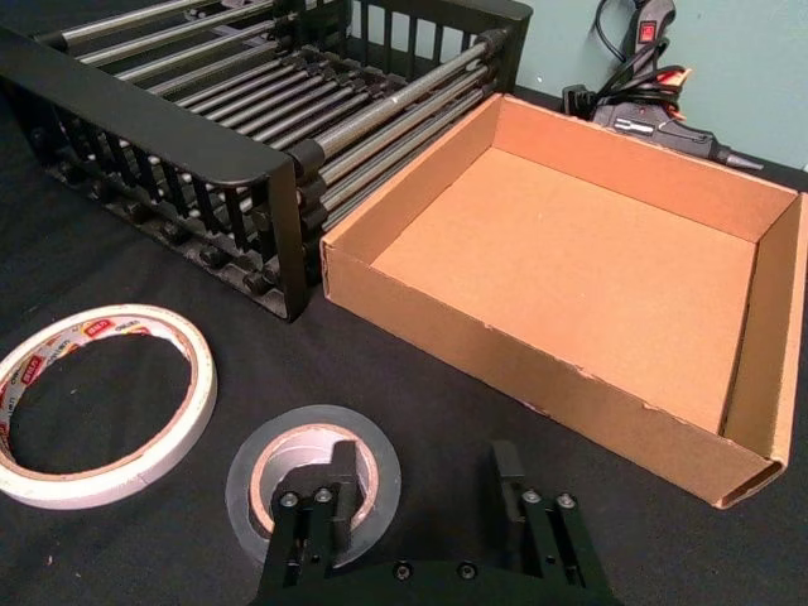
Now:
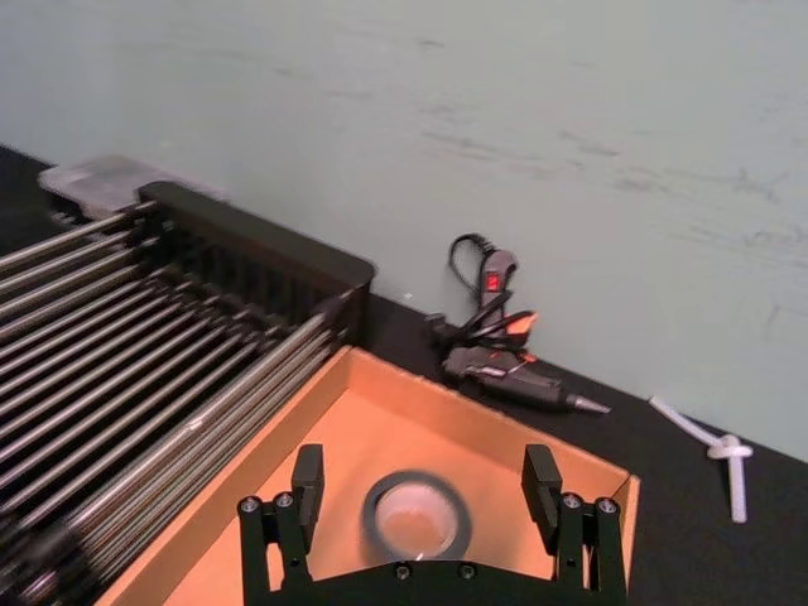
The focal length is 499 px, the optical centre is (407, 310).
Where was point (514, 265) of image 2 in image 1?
[672, 14]
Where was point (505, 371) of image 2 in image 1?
[654, 127]
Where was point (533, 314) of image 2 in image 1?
[686, 70]
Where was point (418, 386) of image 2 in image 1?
[574, 126]
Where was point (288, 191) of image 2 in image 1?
out of view
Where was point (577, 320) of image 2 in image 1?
[733, 78]
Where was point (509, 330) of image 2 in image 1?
[661, 81]
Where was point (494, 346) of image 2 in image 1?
[645, 98]
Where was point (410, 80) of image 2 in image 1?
out of view
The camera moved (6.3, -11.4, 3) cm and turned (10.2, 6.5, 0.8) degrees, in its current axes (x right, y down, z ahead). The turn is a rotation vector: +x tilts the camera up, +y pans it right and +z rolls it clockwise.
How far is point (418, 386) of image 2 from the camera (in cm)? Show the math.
In image 1: (574, 126)
Lens distortion: small
Without the rotation = (574, 126) rotated by (-10.2, -6.5, -0.8) degrees = (505, 224)
Parallax in y = 224 - 386 = -162 px
Pixels from centre = 224 - 310 = -86 px
Depth = (focal length · move down - pixels from centre · move ahead) / parallax = (499 · (-11.4) - (-86) · 3) / (-162) = (-5688.6 - (-258)) / (-162) = -5430.6 / (-162) = 33.5 cm
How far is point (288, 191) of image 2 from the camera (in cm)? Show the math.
In image 1: out of view, so can't triangulate
Estimated depth ≈ 46.0 cm
